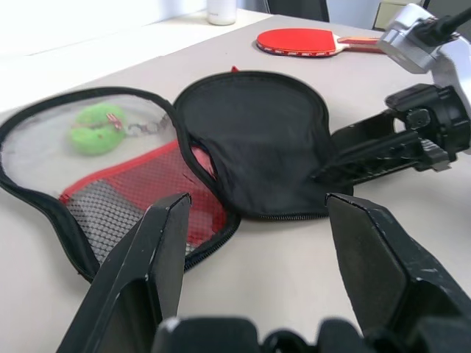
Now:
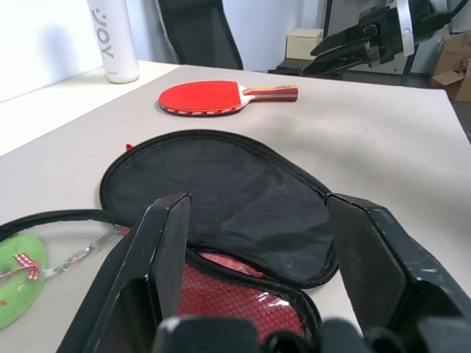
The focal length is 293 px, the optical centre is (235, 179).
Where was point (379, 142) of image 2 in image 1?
out of view
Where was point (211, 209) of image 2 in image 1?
[303, 122]
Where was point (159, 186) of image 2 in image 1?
[257, 101]
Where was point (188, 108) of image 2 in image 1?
[284, 48]
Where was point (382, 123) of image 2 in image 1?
out of view
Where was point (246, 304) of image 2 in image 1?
hidden
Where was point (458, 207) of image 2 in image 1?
out of view
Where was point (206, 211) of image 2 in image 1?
[298, 123]
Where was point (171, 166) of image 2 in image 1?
[267, 89]
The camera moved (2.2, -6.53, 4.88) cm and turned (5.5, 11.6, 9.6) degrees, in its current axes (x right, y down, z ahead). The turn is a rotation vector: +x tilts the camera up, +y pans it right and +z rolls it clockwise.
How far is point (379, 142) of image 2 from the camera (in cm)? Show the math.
Match in image 1: out of view, so can't triangulate
Depth ≈ 39.7 cm
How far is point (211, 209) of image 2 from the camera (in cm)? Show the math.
Match in image 1: (303, 122)
Lens distortion: small
Without the rotation = (303, 122) rotated by (-5.5, -11.6, -9.6) degrees = (235, 146)
Shift in y = 146 − 209 = -63 px
Pixels from centre = 146 − 179 = -33 px
Depth = (focal length × move down − pixels from centre × move ahead) ÷ shift = (293 × (-6.53) − (-33) × 4.88) ÷ (-63) = (-1913.29 − (-161.04)) ÷ (-63) = -1752.25 ÷ (-63) = 27.8 cm
